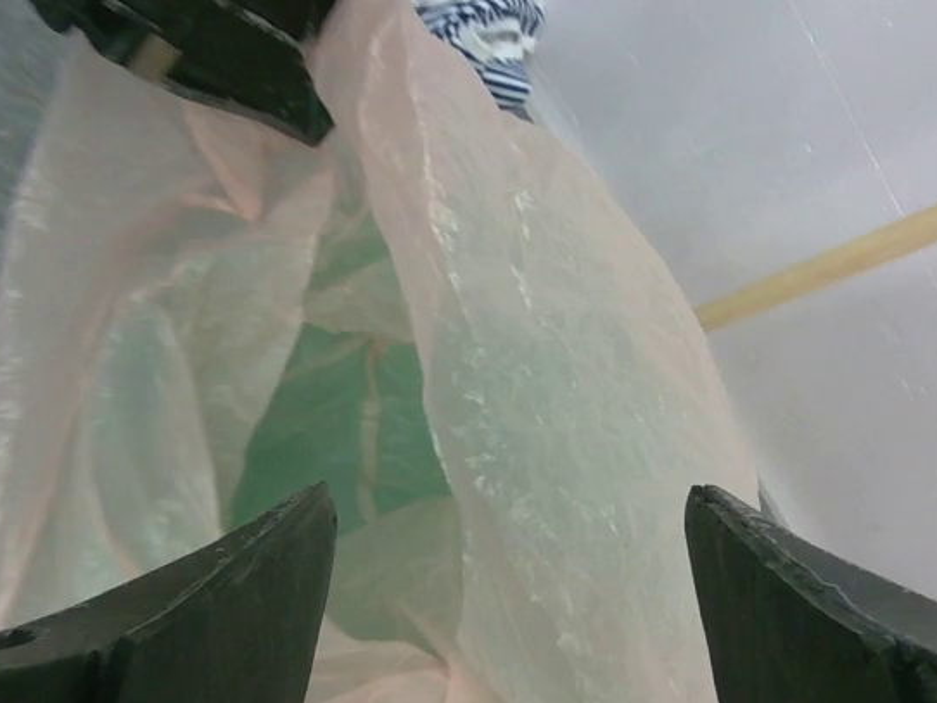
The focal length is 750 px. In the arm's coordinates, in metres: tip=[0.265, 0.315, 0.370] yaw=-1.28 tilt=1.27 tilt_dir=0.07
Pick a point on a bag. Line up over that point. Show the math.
Bag: pixel (376, 315)
Where the gripper would land: (151, 601)
Error right in the picture ≈ 0.017 m
Error up in the picture ≈ 0.087 m
Picture right, in the arm's axes = (cos(yaw), sin(yaw)) = (cos(-1.28), sin(-1.28)) = (0.287, -0.958)
Picture up, in the arm's axes = (-sin(yaw), cos(yaw)) = (0.958, 0.287)
Move = error right · picture right + error up · picture up = 0.017 · (0.287, -0.958) + 0.087 · (0.958, 0.287) = (0.088, 0.009) m
New position = tip + move = (0.265, 0.315) + (0.088, 0.009) = (0.353, 0.324) m
Distance to move = √(0.088² + 0.009²) = 0.088 m
Lined up to begin with (within 0.02 m)? 0.088 ≥ 0.02, so no
